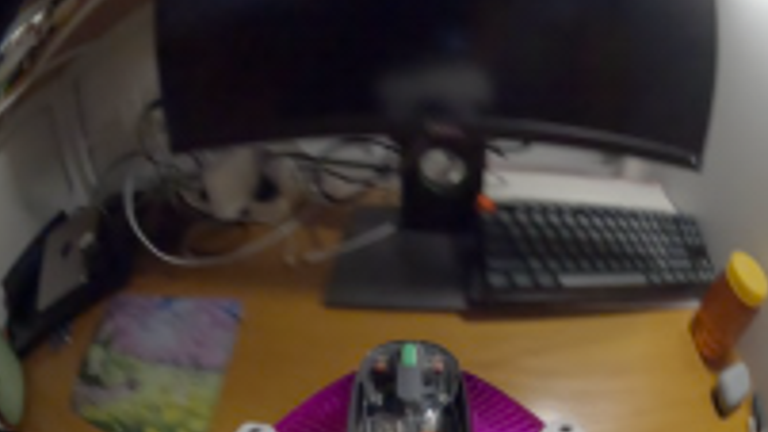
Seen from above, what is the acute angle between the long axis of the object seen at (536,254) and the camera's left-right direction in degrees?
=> 4°
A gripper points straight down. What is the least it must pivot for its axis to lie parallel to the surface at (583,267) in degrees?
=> 77°
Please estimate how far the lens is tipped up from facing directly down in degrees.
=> 56°
